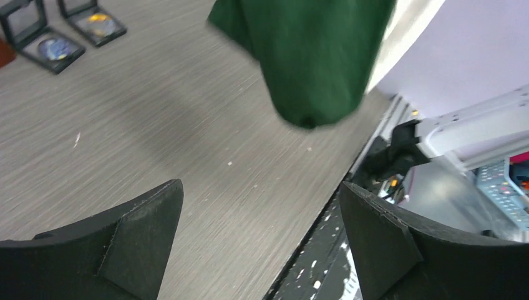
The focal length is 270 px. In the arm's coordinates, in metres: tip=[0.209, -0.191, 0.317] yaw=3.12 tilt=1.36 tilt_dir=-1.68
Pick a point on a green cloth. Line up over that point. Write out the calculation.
Green cloth: pixel (311, 39)
Where the gripper would land: (183, 249)
Gap right in the image ≈ 0.027 m
Gap up in the image ≈ 0.098 m
Image right, in the arm's axes = (cos(yaw), sin(yaw)) = (cos(3.12), sin(3.12)) = (-1.000, 0.022)
Image up, in the arm's axes = (-sin(yaw), cos(yaw)) = (-0.022, -1.000)
Move = gap right · image right + gap up · image up = 0.027 · (-1.000, 0.022) + 0.098 · (-0.022, -1.000) = (-0.029, -0.097) m
New position = tip + move = (0.209, -0.191) + (-0.029, -0.097) = (0.180, -0.288) m
Distance to move = √((-0.029)² + (-0.097)²) = 0.101 m
Lined up before moving (within 0.02 m)? 0.101 ≥ 0.02, so no
